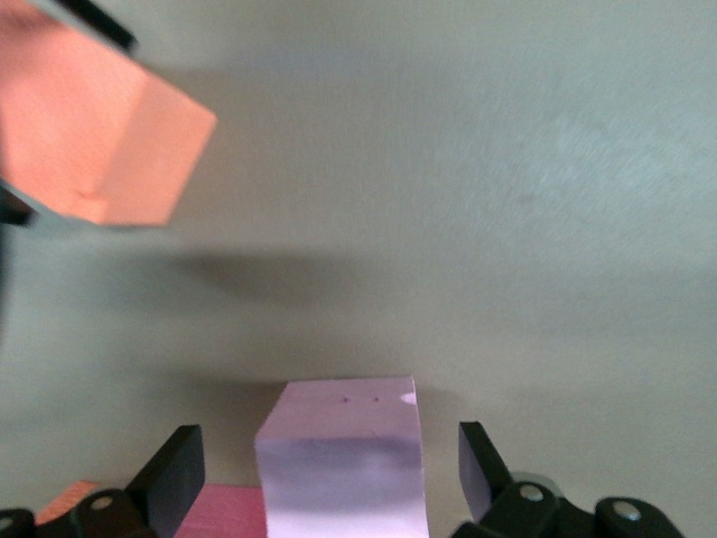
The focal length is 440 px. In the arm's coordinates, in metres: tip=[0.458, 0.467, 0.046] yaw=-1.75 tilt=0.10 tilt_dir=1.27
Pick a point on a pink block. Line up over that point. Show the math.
Pink block: pixel (341, 460)
Where the gripper would land: (332, 428)
Error right in the image: about 0.005 m
Error up in the image: about -0.004 m
Image right, in the arm's axes = (cos(yaw), sin(yaw)) = (cos(-1.75), sin(-1.75)) = (-0.178, -0.984)
Image up, in the arm's axes = (-sin(yaw), cos(yaw)) = (0.984, -0.178)
Move = error right * image right + error up * image up = 0.005 * (-0.178, -0.984) + (-0.004) * (0.984, -0.178) = (-0.005, -0.004) m
Target = tip + move = (0.458, 0.467) + (-0.005, -0.004) = (0.453, 0.463) m
Length of the move = sqrt((-0.005)^2 + (-0.004)^2) = 0.006 m
Lined up before moving (within 0.02 m)? 0.006 < 0.02, so yes
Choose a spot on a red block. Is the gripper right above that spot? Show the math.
Red block: pixel (231, 510)
Where the gripper would land: (332, 428)
Error right in the image: about -0.055 m
Error up in the image: about -0.059 m
Image right, in the arm's axes = (cos(yaw), sin(yaw)) = (cos(-1.75), sin(-1.75)) = (-0.178, -0.984)
Image up, in the arm's axes = (-sin(yaw), cos(yaw)) = (0.984, -0.178)
Move = error right * image right + error up * image up = -0.055 * (-0.178, -0.984) + (-0.059) * (0.984, -0.178) = (-0.048, 0.065) m
Target = tip + move = (0.458, 0.467) + (-0.048, 0.065) = (0.410, 0.532) m
Length of the move = sqrt((-0.048)^2 + 0.065^2) = 0.081 m
Lined up (within 0.02 m)? 0.081 >= 0.02, so no
